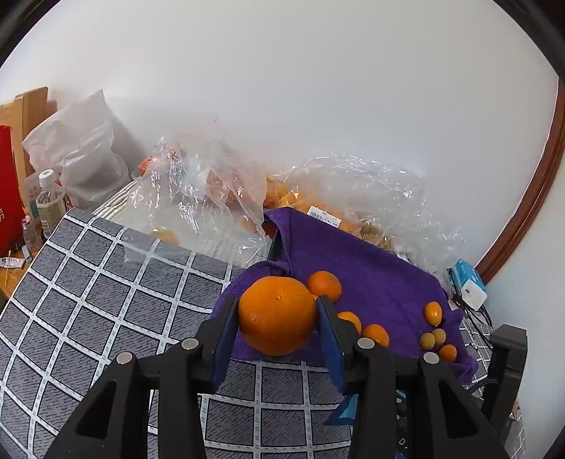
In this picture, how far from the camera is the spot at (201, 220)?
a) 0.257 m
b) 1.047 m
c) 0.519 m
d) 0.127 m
a) 0.257 m

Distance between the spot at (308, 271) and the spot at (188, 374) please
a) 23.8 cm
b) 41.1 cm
a) 23.8 cm

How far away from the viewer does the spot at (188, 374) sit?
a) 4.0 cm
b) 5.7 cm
b) 5.7 cm

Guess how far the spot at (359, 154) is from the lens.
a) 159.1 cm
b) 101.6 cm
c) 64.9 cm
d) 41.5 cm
d) 41.5 cm

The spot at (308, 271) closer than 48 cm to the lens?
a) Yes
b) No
a) Yes

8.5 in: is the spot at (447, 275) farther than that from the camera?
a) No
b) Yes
b) Yes

